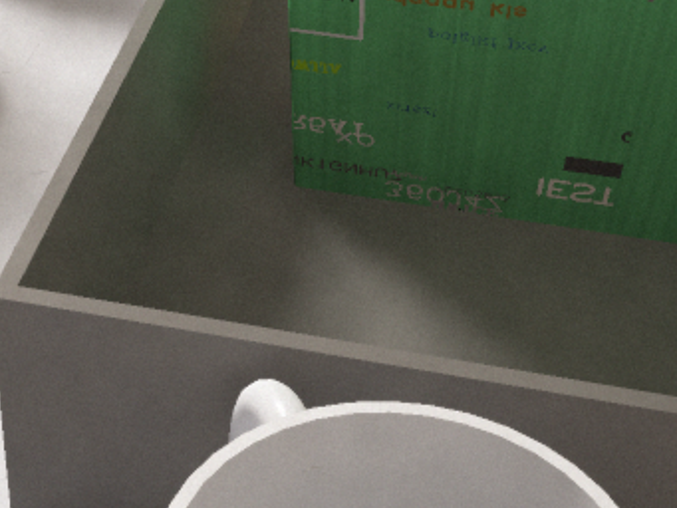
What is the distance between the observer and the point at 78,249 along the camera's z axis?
1.339 feet

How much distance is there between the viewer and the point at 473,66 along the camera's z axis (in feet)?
1.482

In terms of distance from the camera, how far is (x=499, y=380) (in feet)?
1.134

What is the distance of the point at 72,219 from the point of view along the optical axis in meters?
0.398

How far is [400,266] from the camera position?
19.20 inches

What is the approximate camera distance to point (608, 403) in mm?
343
